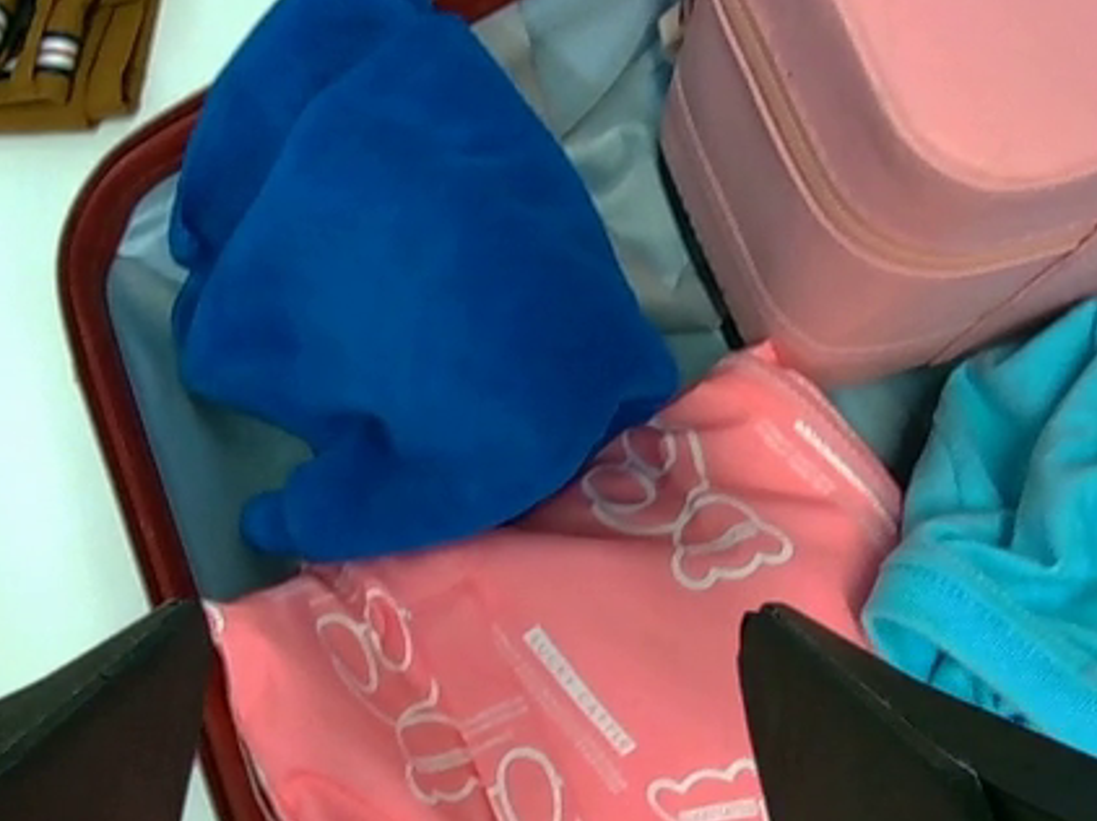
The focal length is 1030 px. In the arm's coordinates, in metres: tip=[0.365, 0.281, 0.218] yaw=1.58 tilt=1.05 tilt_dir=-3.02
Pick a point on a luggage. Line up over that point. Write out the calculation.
Luggage: at (989, 84)
Going straight down, the gripper lands at: (572, 641)
Error right in the image ≈ 0.095 m
Error up in the image ≈ 0.108 m
Image right, in the arm's axes = (cos(yaw), sin(yaw)) = (cos(1.58), sin(1.58)) = (-0.009, 1.000)
Image up, in the arm's axes = (-sin(yaw), cos(yaw)) = (-1.000, -0.009)
Move = error right * image right + error up * image up = 0.095 * (-0.009, 1.000) + 0.108 * (-1.000, -0.009) = (-0.109, 0.094) m
Goal = tip + move = (0.365, 0.281) + (-0.109, 0.094) = (0.256, 0.375) m
Length of the move = sqrt((-0.109)^2 + 0.094^2) = 0.144 m
Already lined up (within 0.02 m)? 0.144 >= 0.02, so no
